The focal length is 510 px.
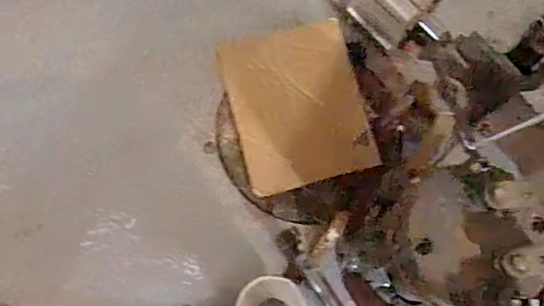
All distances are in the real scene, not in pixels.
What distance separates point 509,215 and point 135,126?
35.3cm

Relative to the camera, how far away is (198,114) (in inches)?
20.57

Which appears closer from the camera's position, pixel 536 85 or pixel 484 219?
pixel 484 219

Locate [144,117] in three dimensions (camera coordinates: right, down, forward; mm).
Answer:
(-131, -36, 520)

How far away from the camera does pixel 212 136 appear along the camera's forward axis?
51.9 cm

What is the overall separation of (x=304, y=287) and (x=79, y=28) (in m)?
0.35

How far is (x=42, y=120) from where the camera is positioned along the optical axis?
50.5 cm

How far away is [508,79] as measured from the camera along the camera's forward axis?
1.609ft

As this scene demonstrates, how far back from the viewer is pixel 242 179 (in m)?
0.52

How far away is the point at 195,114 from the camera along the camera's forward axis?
1.714ft

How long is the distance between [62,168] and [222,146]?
15.9cm

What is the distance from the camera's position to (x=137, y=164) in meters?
0.51

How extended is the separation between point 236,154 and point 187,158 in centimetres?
4.9

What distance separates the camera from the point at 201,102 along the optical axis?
52.7 centimetres

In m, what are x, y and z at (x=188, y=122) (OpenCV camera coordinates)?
(-0.085, -0.032, 0.520)

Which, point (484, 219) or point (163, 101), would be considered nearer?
point (484, 219)

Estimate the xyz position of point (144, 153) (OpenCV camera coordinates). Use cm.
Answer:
(-13.0, 0.0, 51.4)

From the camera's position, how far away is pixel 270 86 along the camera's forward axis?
53.4 cm

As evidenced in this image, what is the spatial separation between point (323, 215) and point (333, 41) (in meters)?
0.19

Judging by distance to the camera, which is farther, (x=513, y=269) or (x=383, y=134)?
(x=383, y=134)

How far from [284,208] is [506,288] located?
21.7 centimetres
